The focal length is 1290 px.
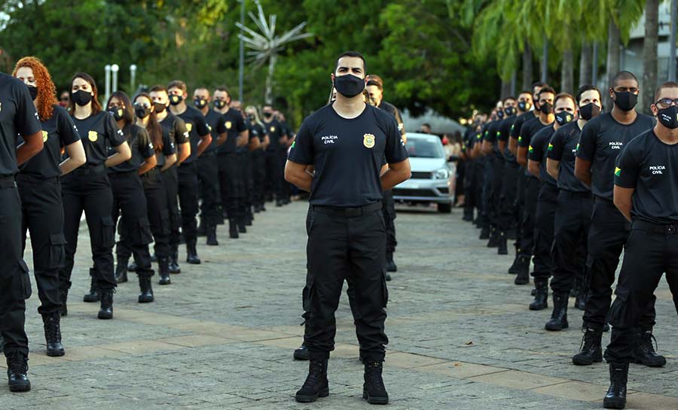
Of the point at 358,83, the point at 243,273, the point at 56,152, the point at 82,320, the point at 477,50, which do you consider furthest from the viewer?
the point at 477,50

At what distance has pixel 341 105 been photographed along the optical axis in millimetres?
7746

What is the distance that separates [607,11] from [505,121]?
471 inches

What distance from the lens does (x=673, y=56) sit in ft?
81.7

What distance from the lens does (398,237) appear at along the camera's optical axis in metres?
20.8

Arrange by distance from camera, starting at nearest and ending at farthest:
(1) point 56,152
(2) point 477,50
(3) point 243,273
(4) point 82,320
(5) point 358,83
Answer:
(5) point 358,83, (1) point 56,152, (4) point 82,320, (3) point 243,273, (2) point 477,50

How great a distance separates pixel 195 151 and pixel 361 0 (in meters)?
38.2

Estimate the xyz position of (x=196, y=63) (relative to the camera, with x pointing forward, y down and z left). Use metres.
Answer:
(54.22, -5.95, 6.00)

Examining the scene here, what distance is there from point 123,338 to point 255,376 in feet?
6.34

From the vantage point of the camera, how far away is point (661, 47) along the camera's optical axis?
49.9 metres

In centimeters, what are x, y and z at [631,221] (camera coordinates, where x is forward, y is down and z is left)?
(803, 10, -182)

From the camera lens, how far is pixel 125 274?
14.0 meters

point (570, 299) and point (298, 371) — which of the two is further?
point (570, 299)

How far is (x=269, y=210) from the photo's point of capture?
27750mm

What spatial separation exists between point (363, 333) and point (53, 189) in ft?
8.41

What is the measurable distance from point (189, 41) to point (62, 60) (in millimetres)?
14518

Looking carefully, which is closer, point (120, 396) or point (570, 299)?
point (120, 396)

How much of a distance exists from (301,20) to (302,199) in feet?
97.8

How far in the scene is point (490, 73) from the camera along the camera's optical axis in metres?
50.0

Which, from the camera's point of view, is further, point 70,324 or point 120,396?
point 70,324

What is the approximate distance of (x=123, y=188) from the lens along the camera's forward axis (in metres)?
12.2

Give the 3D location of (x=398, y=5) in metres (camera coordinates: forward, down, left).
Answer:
(48.12, -7.45, -2.21)

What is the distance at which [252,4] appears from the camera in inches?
2480
